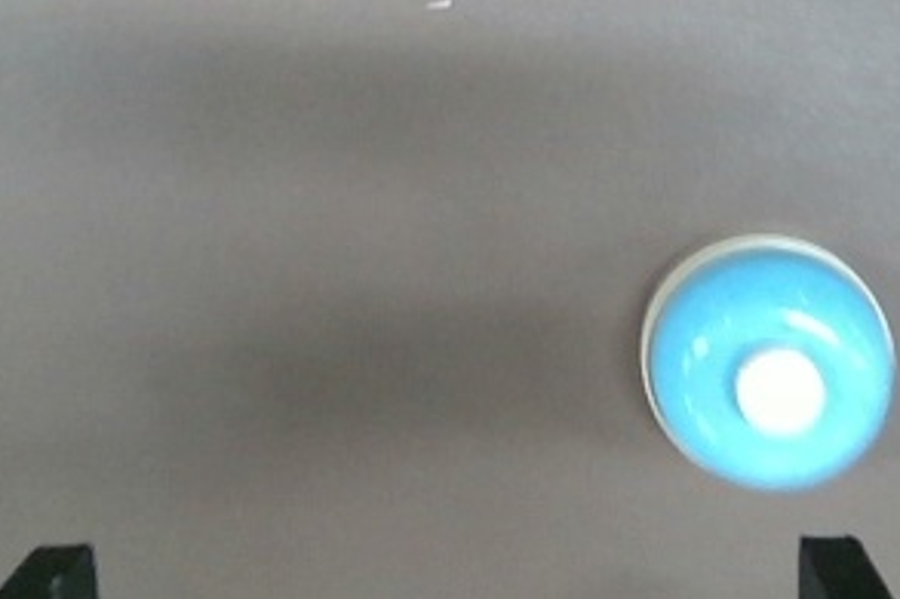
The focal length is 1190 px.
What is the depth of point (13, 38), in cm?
33.0
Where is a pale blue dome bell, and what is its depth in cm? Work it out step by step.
Location: (769, 345)
Opposite edges: (643, 364), (892, 364)
Size in pixels = 892 - 643 = 249 px
True size ≈ 6.0 cm
Depth = focal length * true size / size in pixels = 1190 * 6.0 / 249 = 28.7 cm
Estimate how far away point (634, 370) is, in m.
0.32
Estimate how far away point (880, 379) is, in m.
0.29
